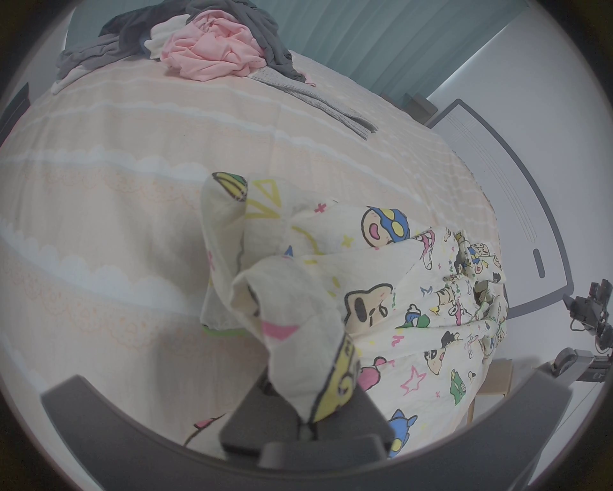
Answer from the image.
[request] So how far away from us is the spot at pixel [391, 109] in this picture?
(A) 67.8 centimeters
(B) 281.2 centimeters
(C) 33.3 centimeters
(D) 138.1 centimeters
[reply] (A) 67.8 centimeters
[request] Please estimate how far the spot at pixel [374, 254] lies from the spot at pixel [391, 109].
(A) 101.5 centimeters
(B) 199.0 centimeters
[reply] (A) 101.5 centimeters
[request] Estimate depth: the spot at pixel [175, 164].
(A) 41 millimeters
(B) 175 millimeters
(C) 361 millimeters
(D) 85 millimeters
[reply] (D) 85 millimeters
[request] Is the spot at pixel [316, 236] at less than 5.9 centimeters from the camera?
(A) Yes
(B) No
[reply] (B) No
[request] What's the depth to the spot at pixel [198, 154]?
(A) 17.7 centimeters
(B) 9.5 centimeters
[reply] (B) 9.5 centimeters
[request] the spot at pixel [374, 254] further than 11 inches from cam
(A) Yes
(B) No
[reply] (B) No
